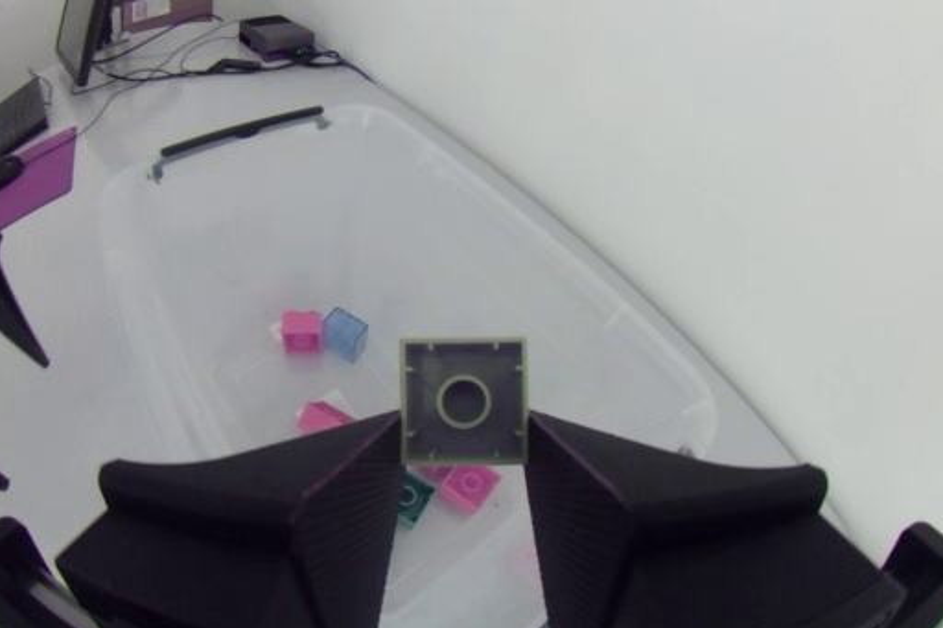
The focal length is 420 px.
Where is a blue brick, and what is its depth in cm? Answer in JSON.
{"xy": [345, 330], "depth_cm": 31.0}
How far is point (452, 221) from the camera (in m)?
0.238
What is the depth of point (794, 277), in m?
0.342
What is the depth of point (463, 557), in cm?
25.5
